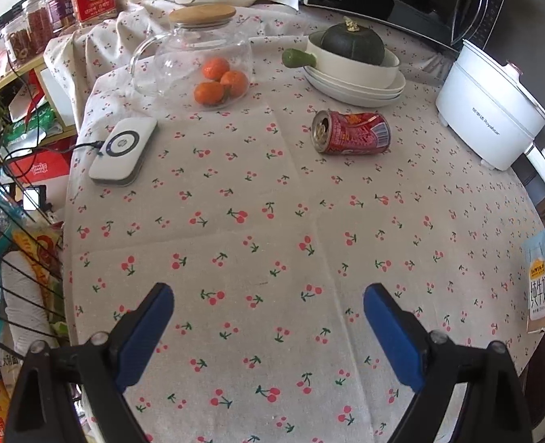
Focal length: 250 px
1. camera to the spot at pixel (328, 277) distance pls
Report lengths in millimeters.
201
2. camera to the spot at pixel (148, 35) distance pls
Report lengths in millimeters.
297
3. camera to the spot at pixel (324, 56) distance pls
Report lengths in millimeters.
283
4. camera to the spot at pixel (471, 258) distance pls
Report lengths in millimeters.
219
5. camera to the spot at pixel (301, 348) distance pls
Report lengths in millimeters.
170
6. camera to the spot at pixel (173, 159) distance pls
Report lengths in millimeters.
242
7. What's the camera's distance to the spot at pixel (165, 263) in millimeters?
189
